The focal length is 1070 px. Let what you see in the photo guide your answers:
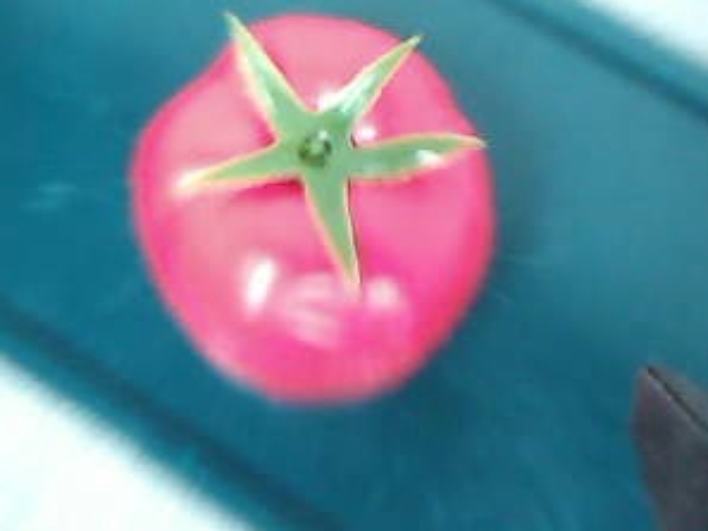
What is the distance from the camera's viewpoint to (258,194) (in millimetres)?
213

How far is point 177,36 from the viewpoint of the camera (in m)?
0.286

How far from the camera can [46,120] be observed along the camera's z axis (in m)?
0.280

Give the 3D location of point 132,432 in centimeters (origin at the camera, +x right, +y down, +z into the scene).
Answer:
(-5.5, 4.1, 26.8)

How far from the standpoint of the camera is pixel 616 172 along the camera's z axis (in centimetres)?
28.6

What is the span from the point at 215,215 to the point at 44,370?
8.4 cm

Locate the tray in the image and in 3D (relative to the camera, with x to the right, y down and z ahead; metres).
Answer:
(678,296), at (0.081, 0.007, 0.281)

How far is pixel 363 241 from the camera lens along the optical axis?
0.698ft

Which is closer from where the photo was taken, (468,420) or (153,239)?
(153,239)

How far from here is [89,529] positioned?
0.879ft

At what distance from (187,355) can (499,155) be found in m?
0.096

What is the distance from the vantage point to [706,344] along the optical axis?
0.279 m

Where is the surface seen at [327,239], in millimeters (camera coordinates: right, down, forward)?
(-5, -5, 210)

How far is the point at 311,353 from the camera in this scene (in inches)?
8.54

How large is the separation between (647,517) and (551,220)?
7.4cm

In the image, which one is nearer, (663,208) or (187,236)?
(187,236)

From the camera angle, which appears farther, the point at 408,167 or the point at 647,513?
the point at 647,513
